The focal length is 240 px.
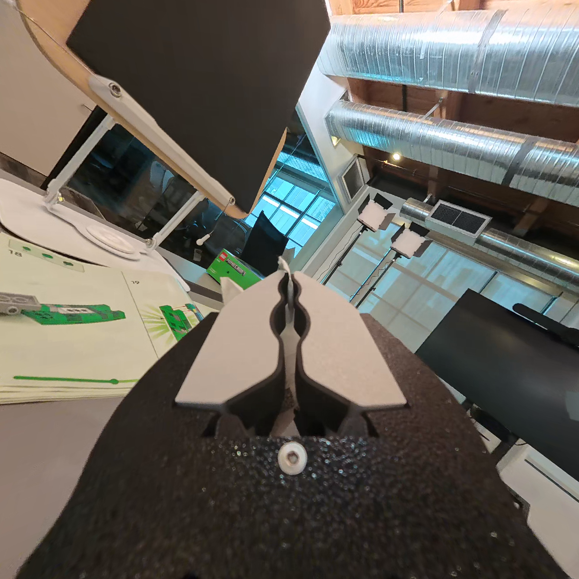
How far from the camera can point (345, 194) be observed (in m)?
4.39

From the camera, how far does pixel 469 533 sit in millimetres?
41

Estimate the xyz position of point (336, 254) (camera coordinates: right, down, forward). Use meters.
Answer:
(0.939, -0.702, 4.895)

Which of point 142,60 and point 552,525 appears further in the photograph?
point 552,525

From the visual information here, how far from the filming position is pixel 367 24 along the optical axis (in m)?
2.11

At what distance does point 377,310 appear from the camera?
440.1 cm

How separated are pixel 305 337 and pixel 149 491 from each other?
0.05 m

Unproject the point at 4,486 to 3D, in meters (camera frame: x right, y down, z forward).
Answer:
(-0.106, 0.073, 0.091)

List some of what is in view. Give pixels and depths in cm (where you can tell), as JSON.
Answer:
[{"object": "green lego box", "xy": [233, 273]}, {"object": "open instruction booklet", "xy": [72, 341], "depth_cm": 16.5}]

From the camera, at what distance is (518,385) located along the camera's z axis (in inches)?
89.98

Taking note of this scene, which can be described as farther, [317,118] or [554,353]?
[317,118]

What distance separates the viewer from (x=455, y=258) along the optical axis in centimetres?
409.9

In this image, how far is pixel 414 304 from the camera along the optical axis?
13.663 feet

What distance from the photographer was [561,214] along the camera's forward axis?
2838mm

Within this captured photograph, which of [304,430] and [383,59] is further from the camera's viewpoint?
[383,59]

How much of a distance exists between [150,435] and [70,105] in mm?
3915

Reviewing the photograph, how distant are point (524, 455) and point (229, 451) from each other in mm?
4714

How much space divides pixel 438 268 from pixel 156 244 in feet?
15.33
